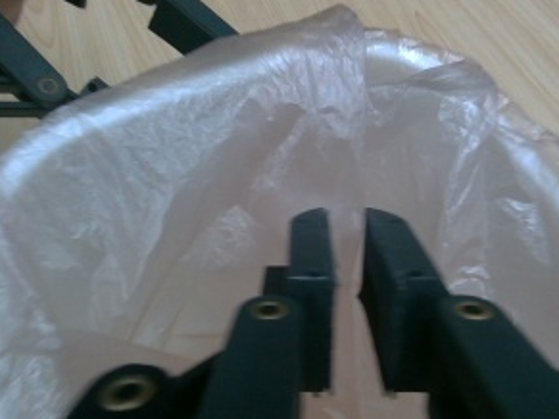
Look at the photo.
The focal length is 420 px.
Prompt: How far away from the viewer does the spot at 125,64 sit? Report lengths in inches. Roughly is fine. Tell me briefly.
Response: Around 12in.

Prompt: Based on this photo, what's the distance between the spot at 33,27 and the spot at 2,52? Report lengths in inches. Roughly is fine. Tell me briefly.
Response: Best guess: 9in.

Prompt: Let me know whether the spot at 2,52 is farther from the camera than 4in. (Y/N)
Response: Y.

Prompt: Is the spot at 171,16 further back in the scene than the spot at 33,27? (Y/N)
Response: N.

